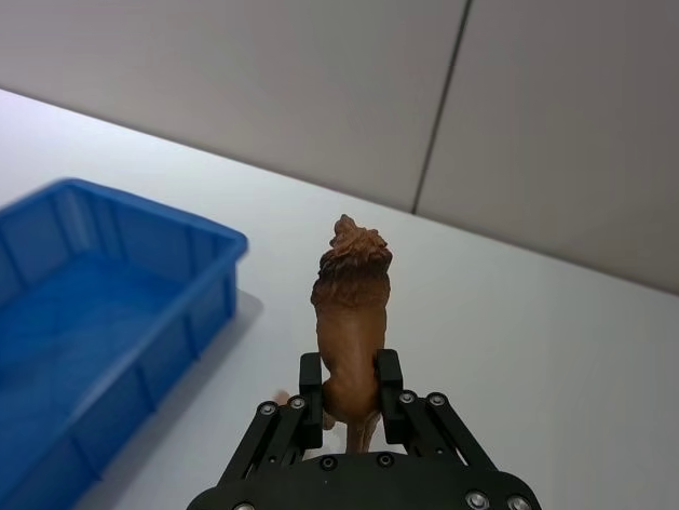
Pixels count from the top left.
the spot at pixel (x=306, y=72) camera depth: 47.3 cm
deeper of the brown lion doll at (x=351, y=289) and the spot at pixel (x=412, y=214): the spot at pixel (x=412, y=214)
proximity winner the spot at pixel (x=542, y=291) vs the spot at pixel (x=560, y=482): the spot at pixel (x=560, y=482)
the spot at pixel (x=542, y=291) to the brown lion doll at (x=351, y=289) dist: 32.2 cm
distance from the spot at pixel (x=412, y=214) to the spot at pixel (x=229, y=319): 27.1 cm
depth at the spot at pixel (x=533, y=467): 27.5 cm
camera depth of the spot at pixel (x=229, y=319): 34.2 cm
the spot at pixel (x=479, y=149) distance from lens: 44.8 cm
